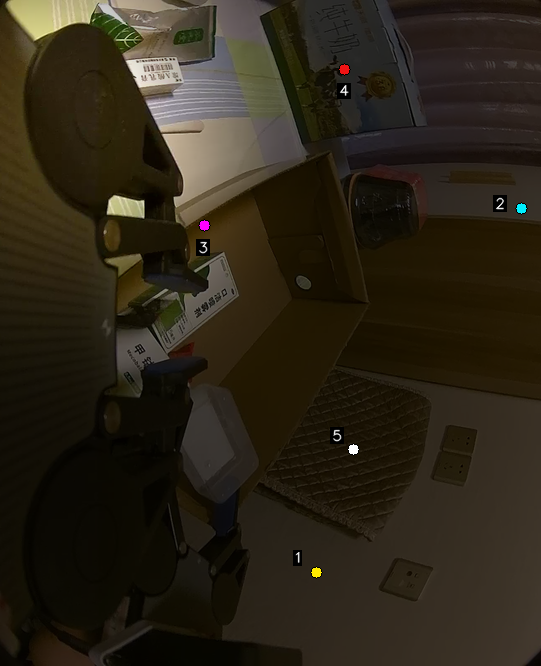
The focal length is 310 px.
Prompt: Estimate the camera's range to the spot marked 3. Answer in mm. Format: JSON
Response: {"estimate_mm": 340}

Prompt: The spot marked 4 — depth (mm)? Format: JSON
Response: {"estimate_mm": 337}

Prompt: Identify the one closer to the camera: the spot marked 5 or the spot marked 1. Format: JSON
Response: {"estimate": "spot marked 1"}

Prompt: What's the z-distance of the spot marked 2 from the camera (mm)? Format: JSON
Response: {"estimate_mm": 498}

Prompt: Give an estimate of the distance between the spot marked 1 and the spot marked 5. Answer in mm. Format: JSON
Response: {"estimate_mm": 312}

